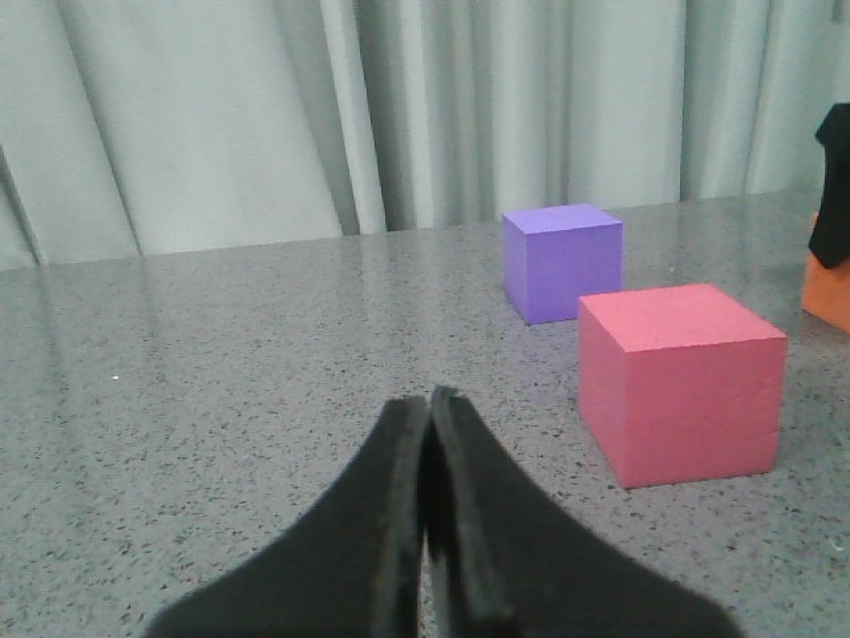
Question: If a gradient fades the image to black at its bottom edge, which of the pinkish-red cube at column 683, row 368 or the purple cube at column 562, row 249 would be dimmed more?
Answer: The pinkish-red cube.

Question: If the purple cube at column 562, row 249 were knocked straight sideways toward the closer of the photo's left and right edges, which edge would it head for, right or left?
Answer: Right.

Question: Suppose you trimmed away the left half of the picture. Would most of the pinkish-red cube at column 683, row 368 remain?
Answer: Yes.

Question: Suppose the image is rotated 180 degrees. Which of the purple cube at column 562, row 249 or the pinkish-red cube at column 683, row 368 would end up nearer the top edge?
Answer: The pinkish-red cube.

Question: If the gripper always grabs whichever remaining object is closest to the camera, would it grab the purple cube at column 562, row 249 earlier than the pinkish-red cube at column 683, row 368?
Answer: No.

Question: Would the lens need a shorter focus distance for the purple cube at column 562, row 249 than for the pinkish-red cube at column 683, row 368?
Answer: No.

